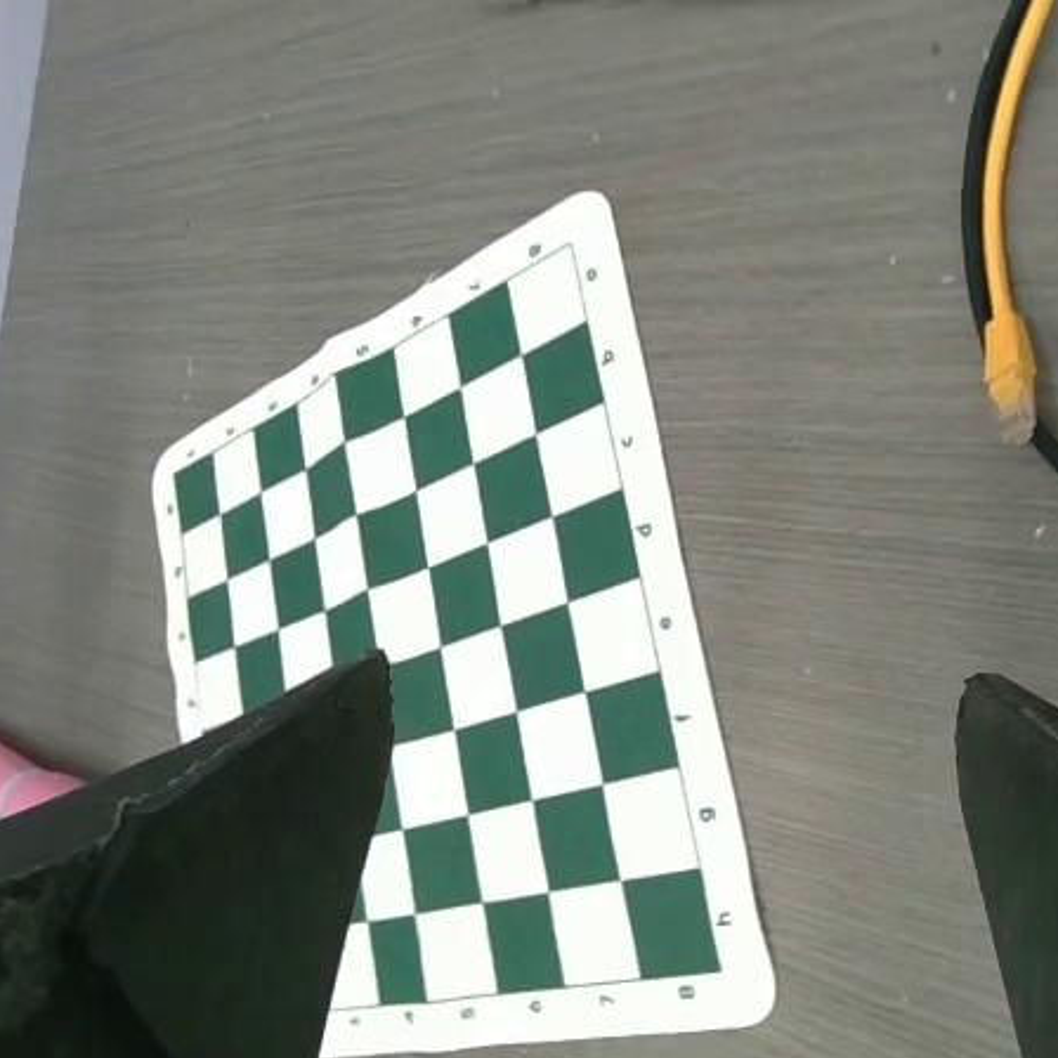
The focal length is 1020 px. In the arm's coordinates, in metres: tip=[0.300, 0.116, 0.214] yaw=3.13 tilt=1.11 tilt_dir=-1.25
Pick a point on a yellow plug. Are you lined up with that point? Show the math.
Yellow plug: pixel (1007, 341)
Going straight down, the gripper lands at: (1031, 698)
Error right in the image ≈ 0.002 m
Error up in the image ≈ 0.109 m
Image right, in the arm's axes = (cos(yaw), sin(yaw)) = (cos(3.13), sin(3.13)) = (-1.000, 0.012)
Image up, in the arm's axes = (-sin(yaw), cos(yaw)) = (-0.012, -1.000)
Move = error right × image right + error up × image up = 0.002 × (-1.000, 0.012) + 0.109 × (-0.012, -1.000) = (-0.003, -0.109) m
New position = tip + move = (0.300, 0.116) + (-0.003, -0.109) = (0.297, 0.007) m
Length of the move = √((-0.003)² + (-0.109)²) = 0.109 m
Lined up (within 0.02 m)? 0.109 ≥ 0.02, so no
